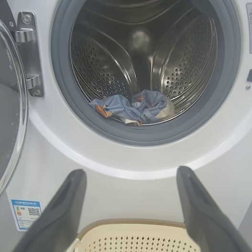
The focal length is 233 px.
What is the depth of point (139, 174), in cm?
52.0
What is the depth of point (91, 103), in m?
0.501
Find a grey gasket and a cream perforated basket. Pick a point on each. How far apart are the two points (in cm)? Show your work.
Grey gasket: pixel (62, 61), depth ≈ 40.1 cm
Cream perforated basket: pixel (138, 251), depth ≈ 55.7 cm
Gap across the image ≈ 41.9 cm
Depth gap = 55.7 - 40.1 = 15.6 cm
Straight-line distance = √(gap across the image² + depth gap²) = √(41.9² + 15.6²) = 44.7 cm
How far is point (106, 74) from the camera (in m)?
0.747
